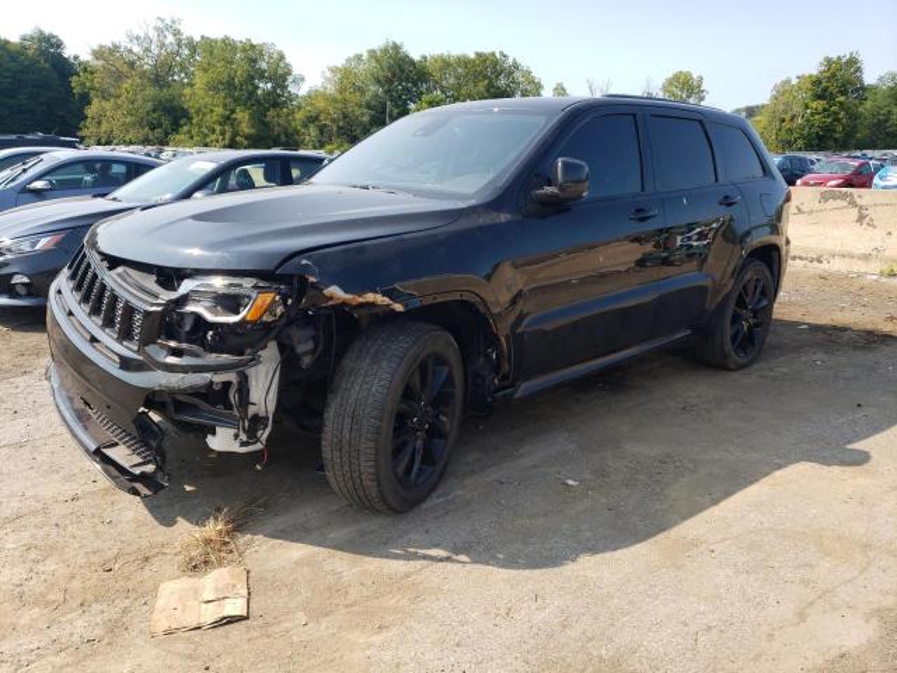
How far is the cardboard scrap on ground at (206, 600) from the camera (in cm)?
264.6
